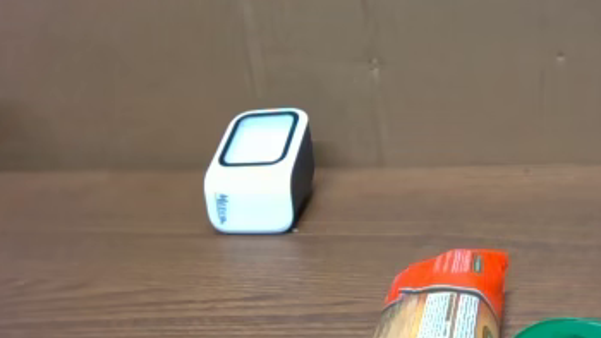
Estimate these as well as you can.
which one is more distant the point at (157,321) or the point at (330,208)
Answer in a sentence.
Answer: When the point at (157,321) and the point at (330,208) are compared by camera distance, the farther is the point at (330,208).
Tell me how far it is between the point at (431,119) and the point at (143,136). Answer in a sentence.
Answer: The distance from the point at (431,119) to the point at (143,136) is 39.3 centimeters.
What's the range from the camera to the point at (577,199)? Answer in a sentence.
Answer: In this image, the depth of the point at (577,199) is roughly 50.6 centimeters.
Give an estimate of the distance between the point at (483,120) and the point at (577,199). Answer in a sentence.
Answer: The direct distance between the point at (483,120) and the point at (577,199) works out to 13.4 centimeters.
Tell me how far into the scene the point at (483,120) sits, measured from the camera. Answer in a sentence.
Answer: The z-distance from the camera to the point at (483,120) is 59.1 centimeters.
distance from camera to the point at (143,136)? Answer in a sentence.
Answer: The range from the camera to the point at (143,136) is 77.6 centimeters.
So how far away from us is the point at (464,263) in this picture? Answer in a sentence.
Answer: The distance from the camera to the point at (464,263) is 36.3 centimeters.
